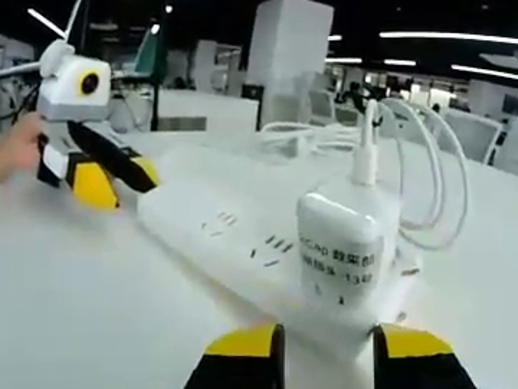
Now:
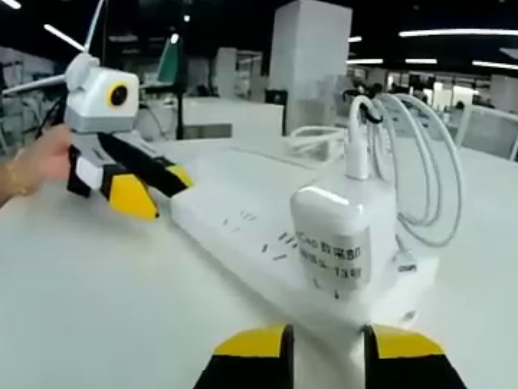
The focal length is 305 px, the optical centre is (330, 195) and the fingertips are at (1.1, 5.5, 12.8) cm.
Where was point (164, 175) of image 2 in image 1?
[129, 166]
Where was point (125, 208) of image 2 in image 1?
[87, 197]
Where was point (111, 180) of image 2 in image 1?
[75, 169]
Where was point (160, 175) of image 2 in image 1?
[125, 165]
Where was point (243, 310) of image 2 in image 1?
[222, 312]
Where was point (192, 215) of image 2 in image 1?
[164, 213]
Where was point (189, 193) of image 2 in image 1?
[162, 190]
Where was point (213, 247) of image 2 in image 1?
[189, 249]
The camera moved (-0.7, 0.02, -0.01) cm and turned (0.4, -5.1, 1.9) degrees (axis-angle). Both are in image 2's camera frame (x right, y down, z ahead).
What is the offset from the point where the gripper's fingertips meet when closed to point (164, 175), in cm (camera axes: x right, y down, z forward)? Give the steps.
Match in image 1: (129, 166)
Lens distortion: too large to triangulate
Estimated depth ≈ 25.1 cm
Right of the camera ≈ -15.3 cm
Down from the camera ≈ -1.9 cm
From the fingertips = (right, down, depth) - fingertips = (-15.3, -1.9, 25.1) - (1.1, 5.5, 12.8) = (-16.4, -7.4, 12.3) cm
Is that point where the fingertips would close? no
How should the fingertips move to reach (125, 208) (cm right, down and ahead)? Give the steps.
Match in image 1: (87, 197)
Lens distortion: too large to triangulate
Estimated depth ≈ 19.8 cm
Right of the camera ≈ -15.9 cm
Down from the camera ≈ 1.0 cm
From the fingertips = (right, down, depth) - fingertips = (-15.9, 1.0, 19.8) - (1.1, 5.5, 12.8) = (-17.0, -4.5, 7.0) cm
Is that point where the fingertips would close? no
